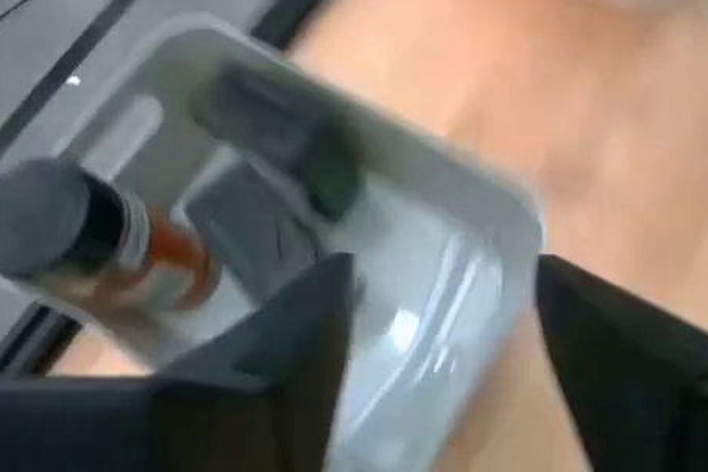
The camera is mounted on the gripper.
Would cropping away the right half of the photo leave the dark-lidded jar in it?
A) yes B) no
A
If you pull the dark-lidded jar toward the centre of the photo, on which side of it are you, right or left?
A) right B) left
A
